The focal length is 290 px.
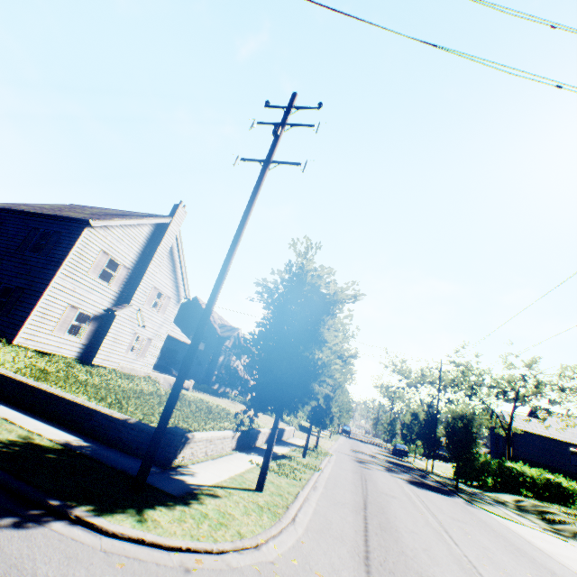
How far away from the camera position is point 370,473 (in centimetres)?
1758

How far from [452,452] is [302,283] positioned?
22451 mm

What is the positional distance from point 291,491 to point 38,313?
14480 mm

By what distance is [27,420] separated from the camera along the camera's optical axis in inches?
313

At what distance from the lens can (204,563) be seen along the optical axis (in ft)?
13.9

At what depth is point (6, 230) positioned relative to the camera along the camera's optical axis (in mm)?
17047

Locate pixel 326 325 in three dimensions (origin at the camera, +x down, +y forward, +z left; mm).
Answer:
(1092, 8625, -1146)

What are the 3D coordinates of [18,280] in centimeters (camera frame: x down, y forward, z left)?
(-40, 1510, 1413)

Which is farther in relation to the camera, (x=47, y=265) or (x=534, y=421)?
(x=534, y=421)

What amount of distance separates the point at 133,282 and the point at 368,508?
59.5ft

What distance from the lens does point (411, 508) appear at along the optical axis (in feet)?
38.7

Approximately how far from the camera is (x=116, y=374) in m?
18.4

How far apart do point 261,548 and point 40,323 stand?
15376 mm

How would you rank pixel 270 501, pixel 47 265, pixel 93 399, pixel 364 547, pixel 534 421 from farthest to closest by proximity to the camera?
pixel 534 421, pixel 47 265, pixel 93 399, pixel 270 501, pixel 364 547

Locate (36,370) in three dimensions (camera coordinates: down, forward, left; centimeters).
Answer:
(373, 1319, 1152)

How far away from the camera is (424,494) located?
15875 mm

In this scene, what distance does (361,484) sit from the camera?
13.6m

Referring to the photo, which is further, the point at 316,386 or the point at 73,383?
the point at 73,383

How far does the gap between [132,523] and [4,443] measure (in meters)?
3.83

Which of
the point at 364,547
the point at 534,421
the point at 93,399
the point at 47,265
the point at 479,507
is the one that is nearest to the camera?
the point at 364,547

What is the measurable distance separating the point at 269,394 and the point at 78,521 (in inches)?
181

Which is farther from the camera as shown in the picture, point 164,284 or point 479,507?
point 164,284

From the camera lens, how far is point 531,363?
28.4 metres
